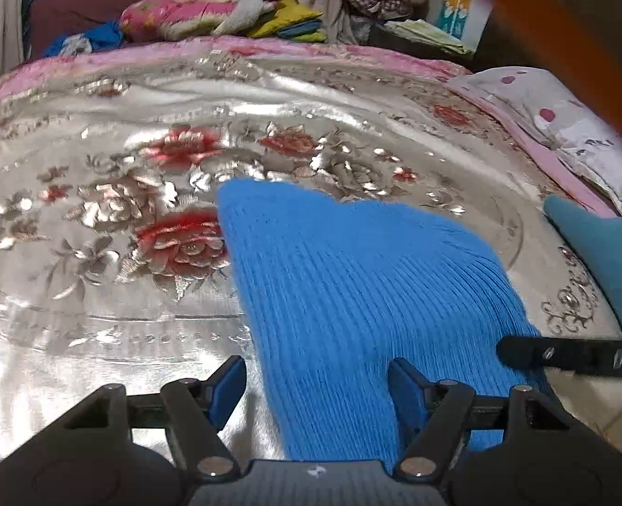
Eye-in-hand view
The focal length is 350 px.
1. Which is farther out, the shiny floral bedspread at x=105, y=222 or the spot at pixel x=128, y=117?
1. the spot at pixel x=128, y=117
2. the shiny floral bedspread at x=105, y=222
1.
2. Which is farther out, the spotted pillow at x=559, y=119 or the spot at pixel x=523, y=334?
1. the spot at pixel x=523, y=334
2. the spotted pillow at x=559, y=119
2.
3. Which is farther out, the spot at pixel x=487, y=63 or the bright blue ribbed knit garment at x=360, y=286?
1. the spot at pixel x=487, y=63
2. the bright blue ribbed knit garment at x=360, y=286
1.
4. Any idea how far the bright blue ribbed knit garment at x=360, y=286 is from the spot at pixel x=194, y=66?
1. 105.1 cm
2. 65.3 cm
2.
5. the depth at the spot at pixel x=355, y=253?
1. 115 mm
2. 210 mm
2.
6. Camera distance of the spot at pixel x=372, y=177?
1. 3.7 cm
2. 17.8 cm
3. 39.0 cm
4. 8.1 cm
3.
